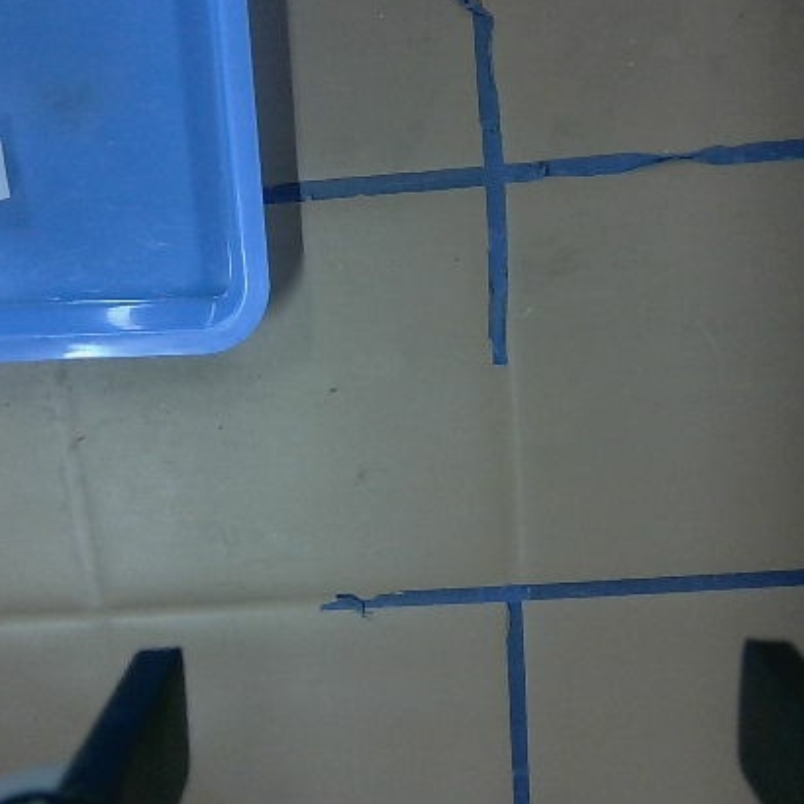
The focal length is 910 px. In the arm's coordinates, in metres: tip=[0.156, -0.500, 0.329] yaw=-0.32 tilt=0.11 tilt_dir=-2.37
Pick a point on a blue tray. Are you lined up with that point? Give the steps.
Blue tray: at (53, 10)
Going straight down, the gripper lands at: (446, 326)
Offset right in the image: about -0.196 m
Offset up in the image: about 0.164 m
Image right, in the arm's axes = (cos(yaw), sin(yaw)) = (cos(-0.32), sin(-0.32)) = (0.949, -0.315)
Image up, in the arm's axes = (-sin(yaw), cos(yaw)) = (0.315, 0.949)
Move = offset right * image right + offset up * image up = -0.196 * (0.949, -0.315) + 0.164 * (0.315, 0.949) = (-0.134, 0.217) m
Goal = tip + move = (0.156, -0.500) + (-0.134, 0.217) = (0.022, -0.283) m
Distance to move = sqrt((-0.134)^2 + 0.217^2) = 0.255 m
Lined up (within 0.02 m)? 0.255 >= 0.02, so no
